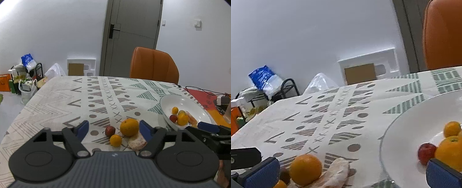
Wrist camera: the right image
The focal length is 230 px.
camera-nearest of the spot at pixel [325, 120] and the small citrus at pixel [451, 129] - The small citrus at pixel [451, 129].
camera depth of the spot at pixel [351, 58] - 5.8 ft.
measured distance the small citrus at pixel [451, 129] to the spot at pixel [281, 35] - 6.1 ft.
